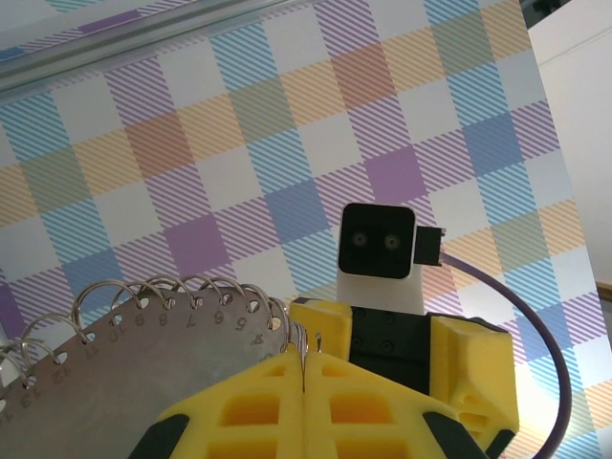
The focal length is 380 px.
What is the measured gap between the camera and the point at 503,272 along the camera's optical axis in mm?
655

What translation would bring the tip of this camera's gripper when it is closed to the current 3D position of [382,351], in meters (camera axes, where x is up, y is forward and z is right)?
(-0.027, 0.100, 0.041)

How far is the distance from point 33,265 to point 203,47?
0.447 meters

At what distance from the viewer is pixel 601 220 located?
1.855 m

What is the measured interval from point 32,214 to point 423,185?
64.4cm

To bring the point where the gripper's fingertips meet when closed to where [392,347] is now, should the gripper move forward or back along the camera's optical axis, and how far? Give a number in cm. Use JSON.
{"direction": "forward", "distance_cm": 10.0}

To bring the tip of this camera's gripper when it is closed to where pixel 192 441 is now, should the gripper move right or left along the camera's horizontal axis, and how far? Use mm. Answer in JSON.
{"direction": "left", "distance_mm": 17}

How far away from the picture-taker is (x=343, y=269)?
21.4 centimetres

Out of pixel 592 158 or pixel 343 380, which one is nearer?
pixel 343 380

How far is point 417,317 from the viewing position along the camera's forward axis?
194 mm

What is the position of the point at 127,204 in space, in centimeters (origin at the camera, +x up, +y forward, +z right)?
(4.3, 61.0, -28.2)

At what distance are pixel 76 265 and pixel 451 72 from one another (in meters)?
0.697

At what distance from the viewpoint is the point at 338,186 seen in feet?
2.062

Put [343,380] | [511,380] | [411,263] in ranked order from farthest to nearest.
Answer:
[411,263]
[511,380]
[343,380]

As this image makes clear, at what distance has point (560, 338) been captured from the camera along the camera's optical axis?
67.3cm

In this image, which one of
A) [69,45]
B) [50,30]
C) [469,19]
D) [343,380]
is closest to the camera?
[343,380]

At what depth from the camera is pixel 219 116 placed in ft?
1.992

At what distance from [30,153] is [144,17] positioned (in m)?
0.281

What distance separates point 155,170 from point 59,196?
0.159 meters

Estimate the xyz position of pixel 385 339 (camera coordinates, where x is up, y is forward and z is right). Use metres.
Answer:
(-0.057, 0.194, 0.044)

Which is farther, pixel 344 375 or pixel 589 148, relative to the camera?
pixel 589 148

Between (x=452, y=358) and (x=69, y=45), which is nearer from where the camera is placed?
(x=452, y=358)

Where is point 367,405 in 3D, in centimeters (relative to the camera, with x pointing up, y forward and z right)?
(-3.4, 7.2, 1.3)

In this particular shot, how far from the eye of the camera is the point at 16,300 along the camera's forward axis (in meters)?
0.608

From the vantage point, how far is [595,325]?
0.673m

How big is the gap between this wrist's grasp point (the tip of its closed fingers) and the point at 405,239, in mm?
135

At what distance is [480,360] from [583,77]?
217.9cm
